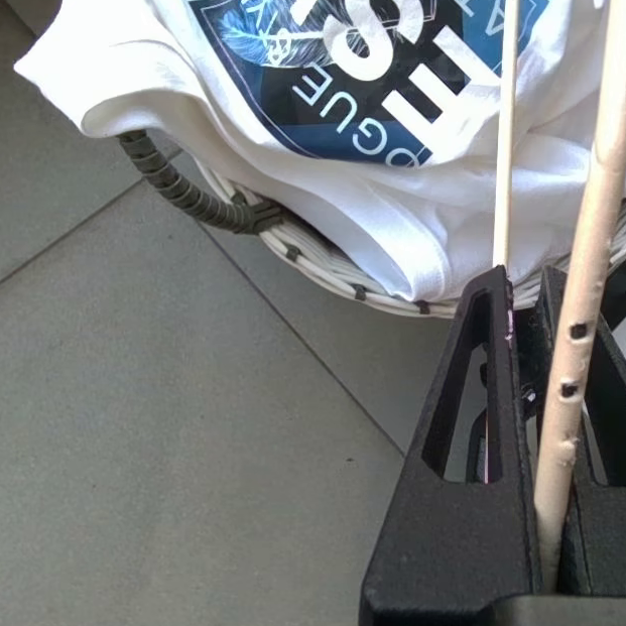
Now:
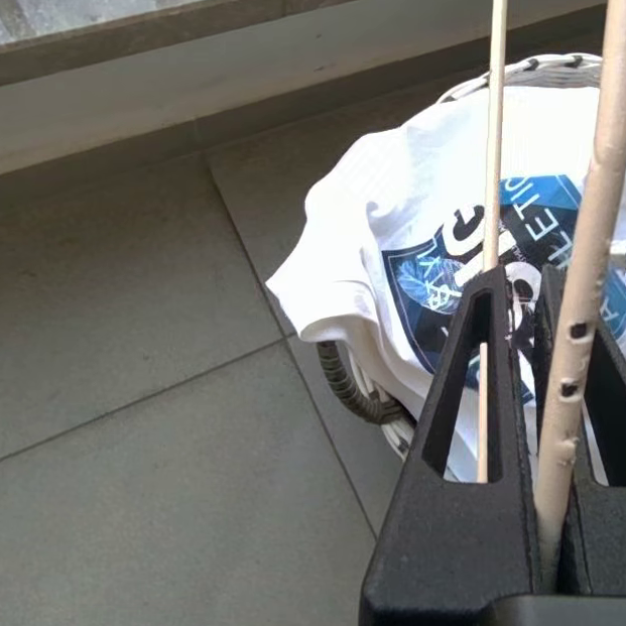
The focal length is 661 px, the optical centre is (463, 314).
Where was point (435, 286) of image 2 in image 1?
[272, 35]
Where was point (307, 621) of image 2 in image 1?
[274, 460]
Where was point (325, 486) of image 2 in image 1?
[251, 324]
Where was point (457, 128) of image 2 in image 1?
out of view
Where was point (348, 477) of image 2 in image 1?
[274, 309]
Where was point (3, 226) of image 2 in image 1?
out of view
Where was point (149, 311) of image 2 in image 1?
out of view
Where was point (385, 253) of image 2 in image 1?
[195, 5]
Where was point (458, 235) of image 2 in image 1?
out of view
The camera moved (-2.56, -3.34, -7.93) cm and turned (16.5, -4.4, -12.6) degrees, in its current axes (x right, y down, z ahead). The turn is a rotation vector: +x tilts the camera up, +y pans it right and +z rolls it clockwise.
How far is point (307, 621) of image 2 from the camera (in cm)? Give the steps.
Same point in image 1: (274, 460)
Lens distortion: small
Corrected for the turn = (274, 460) rotated by (-16.5, 4.4, 12.6) degrees = (260, 627)
Parallax in x = 260 - 307 = -47 px
Pixels from centre = 260 - 463 = -203 px
Depth = (focal length * move right - pixels from centre * move ahead) / parallax = (661 * (-2.56) - (-203) * (-7.93)) / (-47) = (-1692.16 - 1609.79) / (-47) = -3301.95 / (-47) = 70.3 cm
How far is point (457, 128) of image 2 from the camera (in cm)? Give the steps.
Same point in image 1: out of view, so can't triangulate
Depth by eye ~ 42.9 cm
